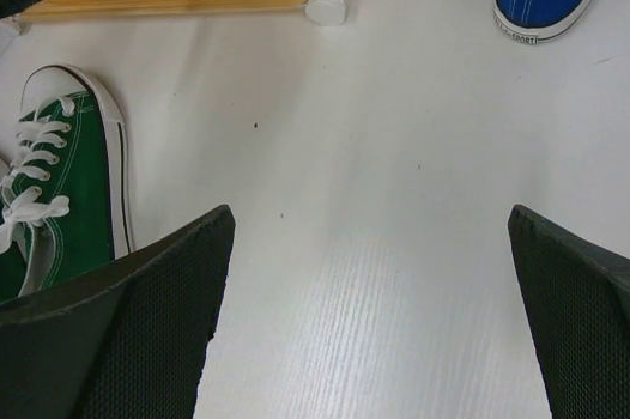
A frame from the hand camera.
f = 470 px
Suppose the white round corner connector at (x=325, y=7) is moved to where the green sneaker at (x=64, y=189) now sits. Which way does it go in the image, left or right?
Left
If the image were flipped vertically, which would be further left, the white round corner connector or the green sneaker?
The green sneaker
